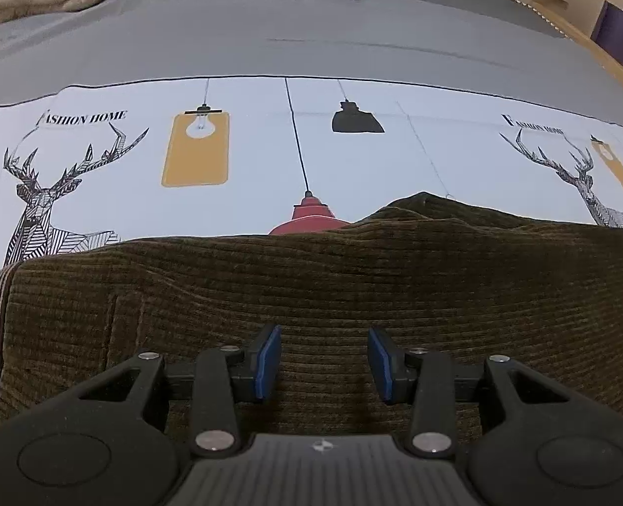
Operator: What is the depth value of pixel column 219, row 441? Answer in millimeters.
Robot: 62 mm
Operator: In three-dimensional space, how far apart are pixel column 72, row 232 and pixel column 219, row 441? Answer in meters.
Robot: 0.270 m
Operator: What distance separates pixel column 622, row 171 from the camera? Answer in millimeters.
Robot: 426 mm
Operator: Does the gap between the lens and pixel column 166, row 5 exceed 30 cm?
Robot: Yes
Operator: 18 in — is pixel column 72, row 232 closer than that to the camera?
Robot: Yes
